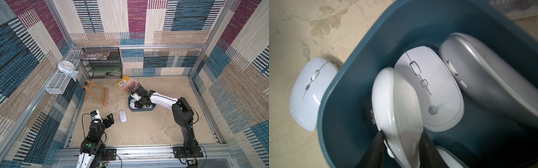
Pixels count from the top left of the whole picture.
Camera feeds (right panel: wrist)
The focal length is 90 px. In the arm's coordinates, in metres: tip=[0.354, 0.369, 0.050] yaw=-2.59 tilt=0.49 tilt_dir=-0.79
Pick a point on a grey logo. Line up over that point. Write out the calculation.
Grey logo: at (433, 110)
Spot straight below the gripper: (402, 136)
Error right in the image ≈ 0.032 m
Error up in the image ≈ 0.023 m
Image right, in the arm's axes = (cos(yaw), sin(yaw)) = (cos(-2.59), sin(-2.59)) = (-0.852, -0.524)
Image up, in the arm's axes = (-sin(yaw), cos(yaw)) = (0.524, -0.852)
Move = error right × image right + error up × image up = 0.032 × (-0.852, -0.524) + 0.023 × (0.524, -0.852) = (-0.015, -0.036) m
New position = tip + move = (0.354, 0.369) + (-0.015, -0.036) = (0.339, 0.333) m
Distance to move = √((-0.015)² + (-0.036)²) = 0.039 m
Lined up to begin with (within 0.02 m)? 0.039 ≥ 0.02, so no
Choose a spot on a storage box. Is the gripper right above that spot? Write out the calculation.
Storage box: at (356, 58)
Spot straight below the gripper: (402, 136)
Error right in the image ≈ -0.037 m
Error up in the image ≈ 0.070 m
Image right, in the arm's axes = (cos(yaw), sin(yaw)) = (cos(-2.59), sin(-2.59)) = (-0.852, -0.524)
Image up, in the arm's axes = (-sin(yaw), cos(yaw)) = (0.524, -0.852)
Move = error right × image right + error up × image up = -0.037 × (-0.852, -0.524) + 0.070 × (0.524, -0.852) = (0.068, -0.040) m
New position = tip + move = (0.354, 0.369) + (0.068, -0.040) = (0.422, 0.329) m
Distance to move = √(0.068² + (-0.040)²) = 0.079 m
Lined up (within 0.02 m)? 0.079 ≥ 0.02, so no
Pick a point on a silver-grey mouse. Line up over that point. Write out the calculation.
Silver-grey mouse: at (487, 73)
Spot straight below the gripper: (402, 136)
Error right in the image ≈ 0.069 m
Error up in the image ≈ 0.059 m
Image right, in the arm's axes = (cos(yaw), sin(yaw)) = (cos(-2.59), sin(-2.59)) = (-0.852, -0.524)
Image up, in the arm's axes = (-sin(yaw), cos(yaw)) = (0.524, -0.852)
Move = error right × image right + error up × image up = 0.069 × (-0.852, -0.524) + 0.059 × (0.524, -0.852) = (-0.028, -0.086) m
New position = tip + move = (0.354, 0.369) + (-0.028, -0.086) = (0.326, 0.283) m
Distance to move = √((-0.028)² + (-0.086)²) = 0.090 m
Lined up to begin with (within 0.02 m)? 0.090 ≥ 0.02, so no
